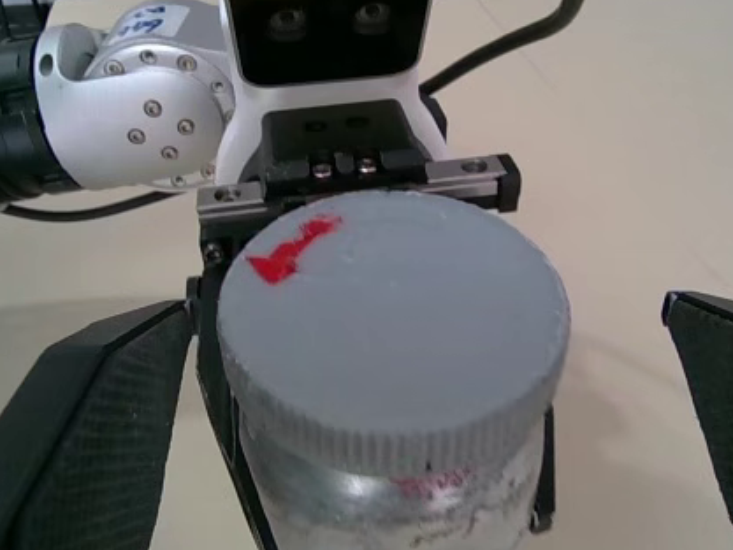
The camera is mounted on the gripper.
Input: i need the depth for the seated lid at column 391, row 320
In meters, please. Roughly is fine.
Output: 0.09
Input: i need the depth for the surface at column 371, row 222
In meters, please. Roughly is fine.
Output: 0.10
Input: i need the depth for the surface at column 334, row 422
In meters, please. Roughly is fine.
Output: 0.07
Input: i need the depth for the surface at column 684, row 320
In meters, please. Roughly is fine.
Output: 0.10
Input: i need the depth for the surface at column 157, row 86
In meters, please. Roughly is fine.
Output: 0.21
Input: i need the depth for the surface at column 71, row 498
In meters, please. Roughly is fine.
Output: 0.07
